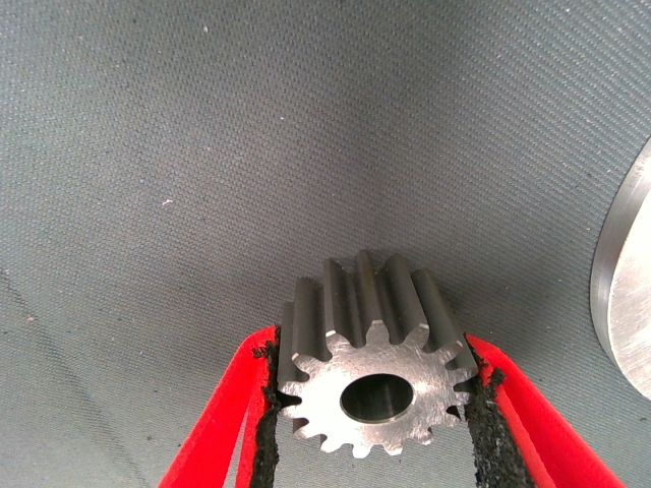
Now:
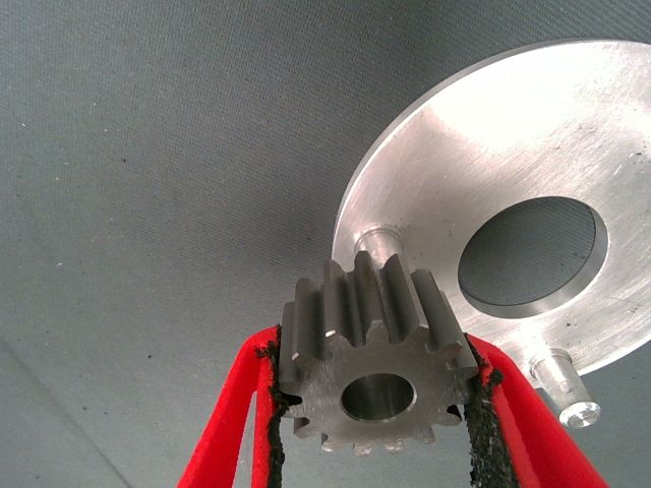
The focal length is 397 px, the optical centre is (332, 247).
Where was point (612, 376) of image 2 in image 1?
out of view
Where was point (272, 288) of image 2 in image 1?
[498, 257]
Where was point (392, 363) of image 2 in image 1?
on the gripper
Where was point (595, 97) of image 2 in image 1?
out of view
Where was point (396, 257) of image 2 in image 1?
on the gripper
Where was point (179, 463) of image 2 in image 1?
out of view
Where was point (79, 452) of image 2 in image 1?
out of view
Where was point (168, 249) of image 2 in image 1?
[363, 184]
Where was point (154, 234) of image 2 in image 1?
[349, 154]
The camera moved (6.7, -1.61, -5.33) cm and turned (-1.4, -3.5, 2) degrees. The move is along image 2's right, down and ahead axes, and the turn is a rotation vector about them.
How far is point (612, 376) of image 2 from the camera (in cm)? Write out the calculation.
Match in image 1: out of view, so can't triangulate
Depth by eye ≈ 17.5 cm
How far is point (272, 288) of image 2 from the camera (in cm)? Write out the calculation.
Match in image 1: (498, 257)
Lens distortion: small
Corrected for the turn = (498, 257) rotated by (1.4, 3.5, -2) degrees = (527, 241)
Parallax in x = 527 - 272 = 255 px
Pixels from centre = 527 - 332 = 195 px
Depth = (focal length * move right - pixels from centre * move ahead) / parallax = (397 * 6.7 - 195 * (-5.33)) / 255 = (2659.9 - (-1039.35)) / 255 = 3699.25 / 255 = 14.5 cm
